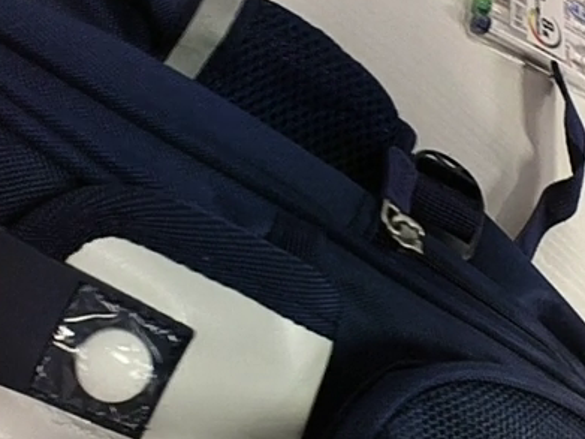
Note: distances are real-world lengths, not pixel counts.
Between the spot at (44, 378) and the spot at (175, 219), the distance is four centimetres.
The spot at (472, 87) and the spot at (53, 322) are twenty-two centimetres apart.
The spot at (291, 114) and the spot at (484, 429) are nine centimetres apart.
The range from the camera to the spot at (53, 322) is eight centimetres.
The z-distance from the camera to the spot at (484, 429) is ten centimetres.
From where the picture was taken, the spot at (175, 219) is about nine centimetres away.
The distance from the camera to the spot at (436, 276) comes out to thirteen centimetres.
